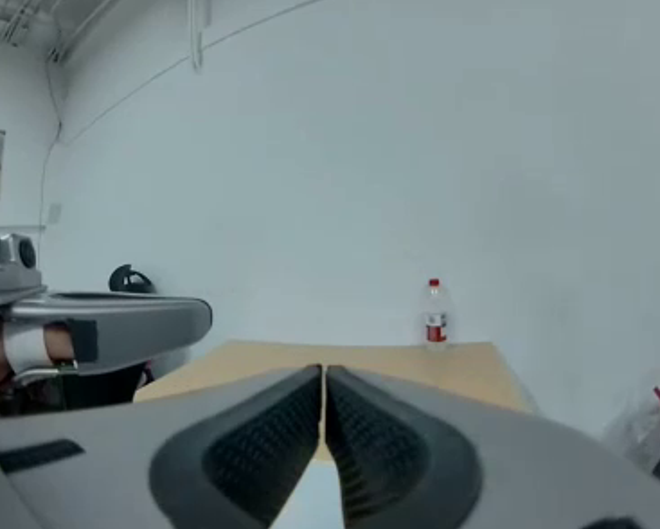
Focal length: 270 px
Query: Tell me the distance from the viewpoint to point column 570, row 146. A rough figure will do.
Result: 65 centimetres
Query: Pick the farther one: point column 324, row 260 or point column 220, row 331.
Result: Point column 220, row 331
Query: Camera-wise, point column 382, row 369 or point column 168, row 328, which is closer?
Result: Point column 168, row 328
